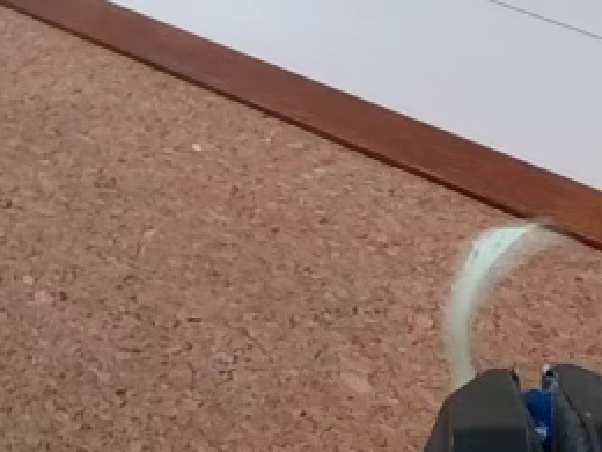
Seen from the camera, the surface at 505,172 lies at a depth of 21.7 cm.
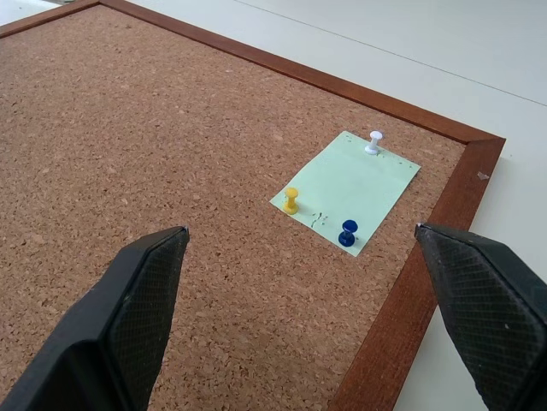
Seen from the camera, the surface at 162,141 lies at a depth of 20.0 cm.
